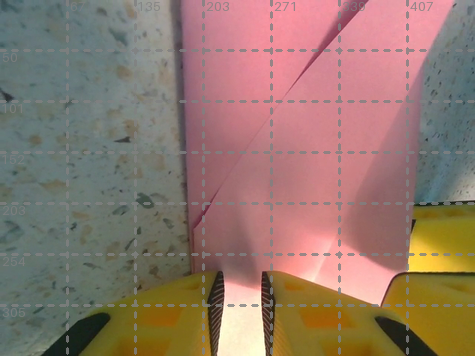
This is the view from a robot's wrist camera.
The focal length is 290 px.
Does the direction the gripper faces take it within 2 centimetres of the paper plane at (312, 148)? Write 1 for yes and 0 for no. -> 0
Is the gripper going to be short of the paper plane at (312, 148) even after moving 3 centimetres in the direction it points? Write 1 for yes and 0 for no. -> 0
